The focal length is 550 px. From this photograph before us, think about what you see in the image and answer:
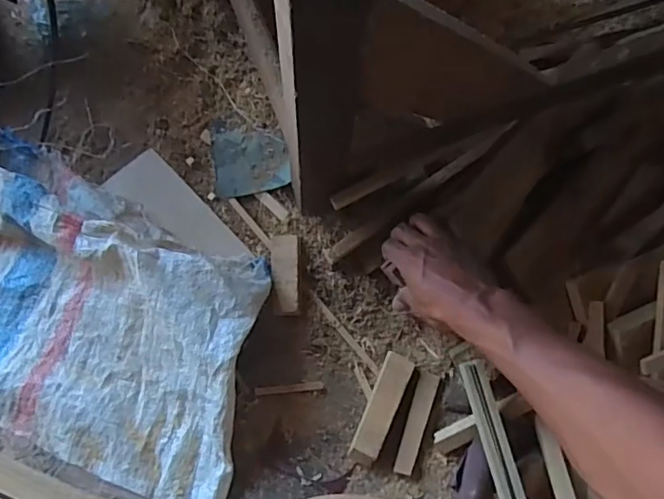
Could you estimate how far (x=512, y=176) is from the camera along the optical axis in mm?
639

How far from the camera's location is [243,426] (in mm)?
604

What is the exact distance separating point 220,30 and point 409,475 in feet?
1.85

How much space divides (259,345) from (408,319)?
173mm

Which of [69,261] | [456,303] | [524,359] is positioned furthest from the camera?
[69,261]

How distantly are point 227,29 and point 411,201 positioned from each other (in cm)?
30.7

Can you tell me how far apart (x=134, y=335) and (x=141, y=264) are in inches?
3.59

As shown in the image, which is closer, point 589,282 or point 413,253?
point 413,253

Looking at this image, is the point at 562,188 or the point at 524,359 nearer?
the point at 524,359

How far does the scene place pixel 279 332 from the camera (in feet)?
2.07

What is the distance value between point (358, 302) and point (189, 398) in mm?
213

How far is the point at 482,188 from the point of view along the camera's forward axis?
0.62 meters

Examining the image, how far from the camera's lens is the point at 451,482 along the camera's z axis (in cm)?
59.2

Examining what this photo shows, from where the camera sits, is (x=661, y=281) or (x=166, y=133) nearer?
(x=661, y=281)

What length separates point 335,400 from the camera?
0.62m

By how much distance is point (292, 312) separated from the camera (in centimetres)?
62.9

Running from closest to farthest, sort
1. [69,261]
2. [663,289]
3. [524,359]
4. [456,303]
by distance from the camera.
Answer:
1. [524,359]
2. [456,303]
3. [663,289]
4. [69,261]

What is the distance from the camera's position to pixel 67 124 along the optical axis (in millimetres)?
687

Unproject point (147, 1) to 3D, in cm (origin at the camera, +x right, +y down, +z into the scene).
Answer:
(-24.0, -32.2, 71.6)

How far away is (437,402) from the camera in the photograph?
0.61m

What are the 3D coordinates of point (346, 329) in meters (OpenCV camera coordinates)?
(0.017, 0.092, 0.635)

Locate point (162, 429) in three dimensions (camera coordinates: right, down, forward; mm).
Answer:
(-182, 193, 594)

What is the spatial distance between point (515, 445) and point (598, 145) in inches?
14.01
